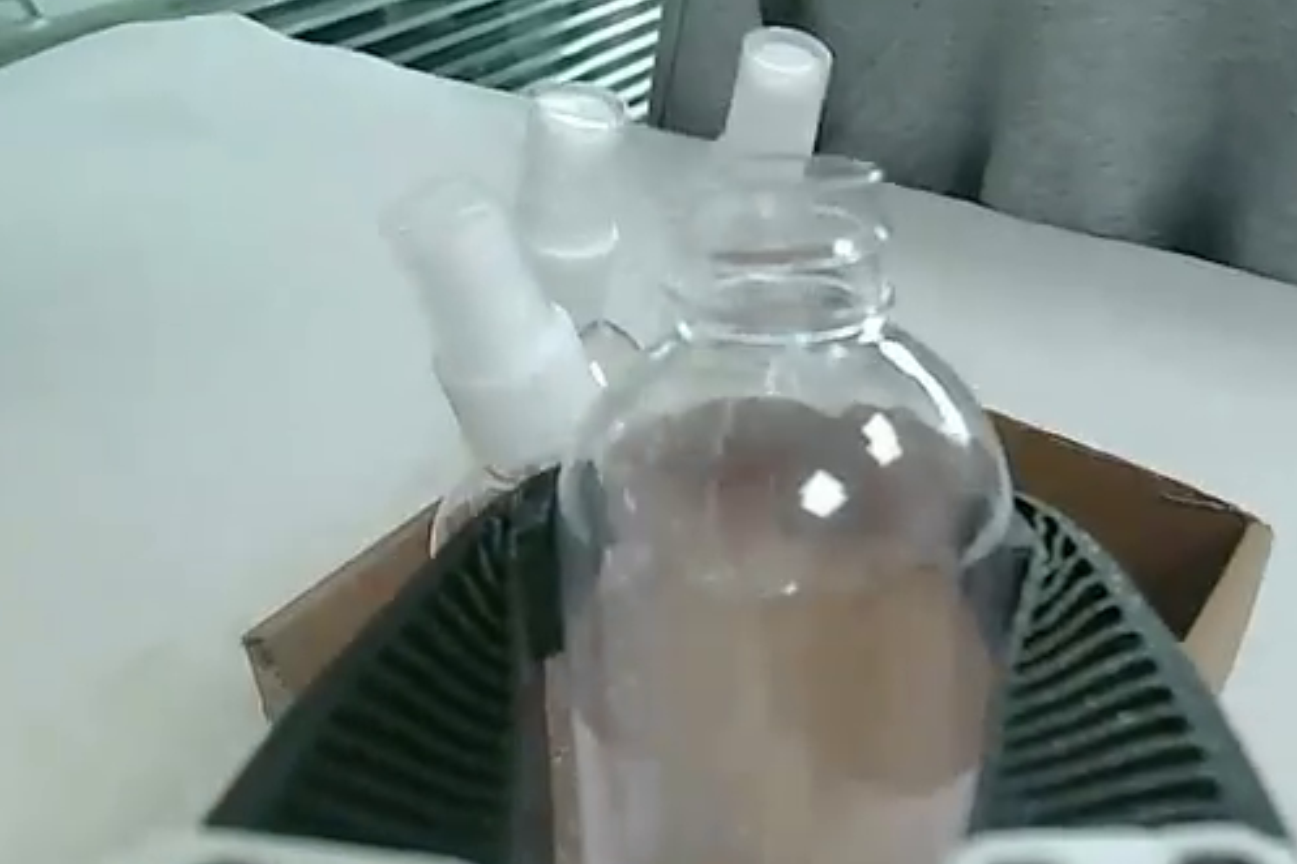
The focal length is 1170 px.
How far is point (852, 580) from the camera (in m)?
0.113
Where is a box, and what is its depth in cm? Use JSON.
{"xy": [1191, 546], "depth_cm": 27.6}
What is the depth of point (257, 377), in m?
0.408
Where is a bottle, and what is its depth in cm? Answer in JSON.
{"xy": [784, 494], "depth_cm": 11.2}
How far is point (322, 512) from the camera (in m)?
0.349
